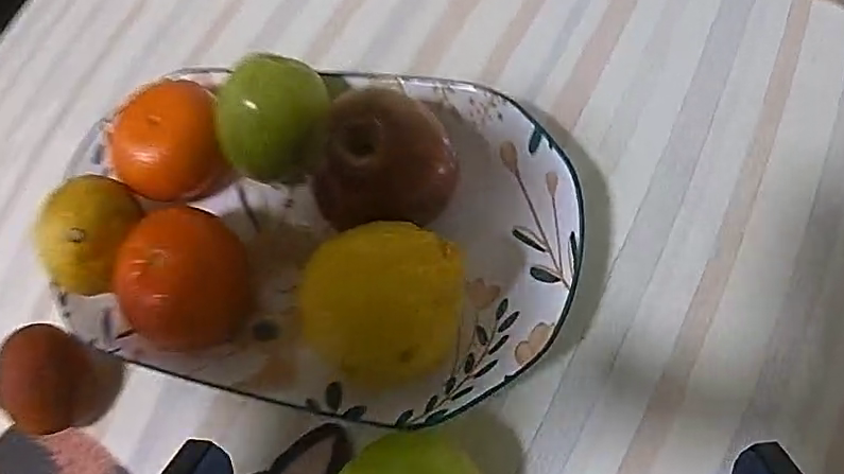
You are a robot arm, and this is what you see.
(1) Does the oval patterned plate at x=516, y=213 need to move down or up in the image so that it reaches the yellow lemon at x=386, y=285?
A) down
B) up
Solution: A) down
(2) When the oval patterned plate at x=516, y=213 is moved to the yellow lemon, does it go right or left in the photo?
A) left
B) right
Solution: A) left
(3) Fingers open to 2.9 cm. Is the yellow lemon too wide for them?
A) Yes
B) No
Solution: A) Yes
